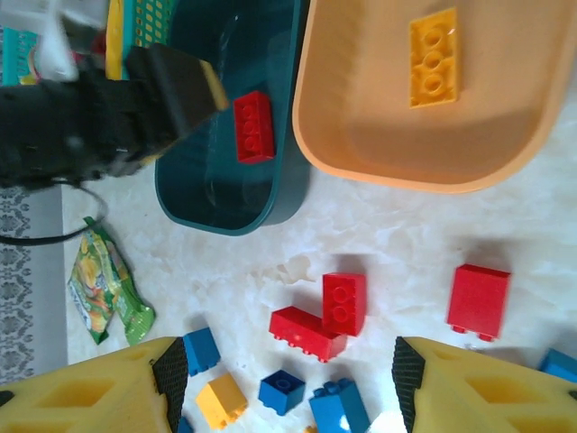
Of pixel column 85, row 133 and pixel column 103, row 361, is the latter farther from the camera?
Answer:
no
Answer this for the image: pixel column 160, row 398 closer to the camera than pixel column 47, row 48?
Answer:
yes
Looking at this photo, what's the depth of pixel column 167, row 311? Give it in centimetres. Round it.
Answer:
46
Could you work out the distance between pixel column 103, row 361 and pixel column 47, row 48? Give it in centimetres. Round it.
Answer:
23
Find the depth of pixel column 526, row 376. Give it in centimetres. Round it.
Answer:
7
